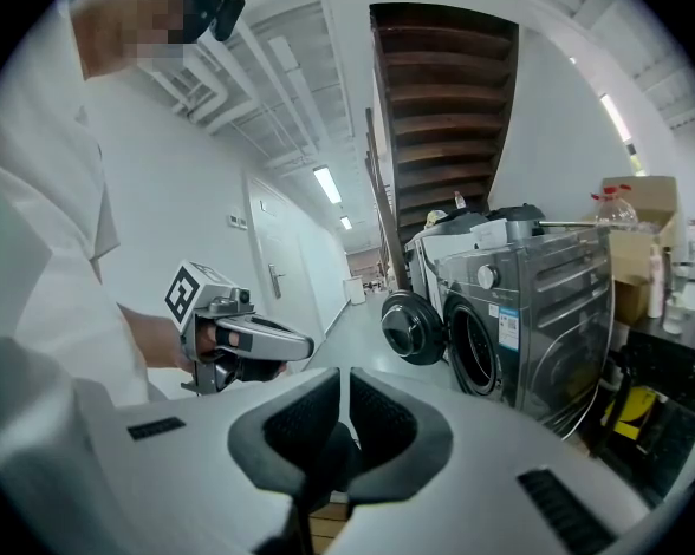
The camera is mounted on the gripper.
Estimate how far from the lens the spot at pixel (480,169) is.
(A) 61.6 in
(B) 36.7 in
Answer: A
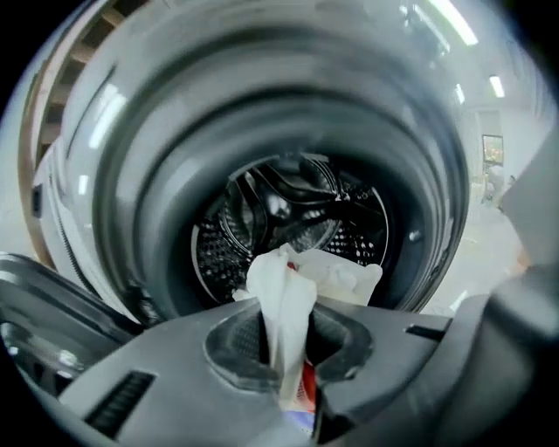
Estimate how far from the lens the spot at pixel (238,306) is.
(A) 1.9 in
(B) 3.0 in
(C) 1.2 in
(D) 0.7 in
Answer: B
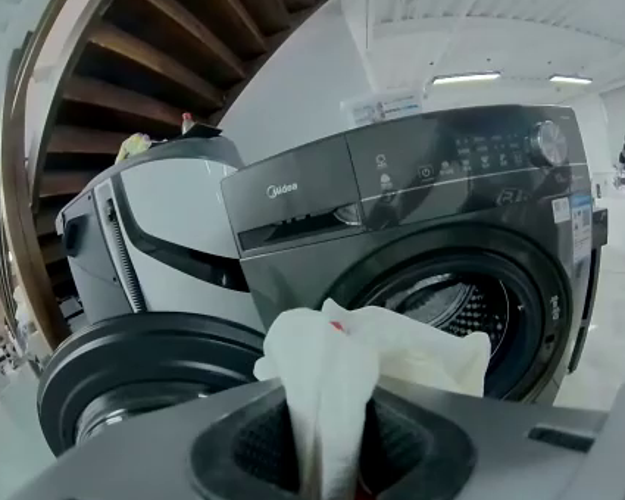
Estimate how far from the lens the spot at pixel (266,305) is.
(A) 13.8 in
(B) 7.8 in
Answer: A
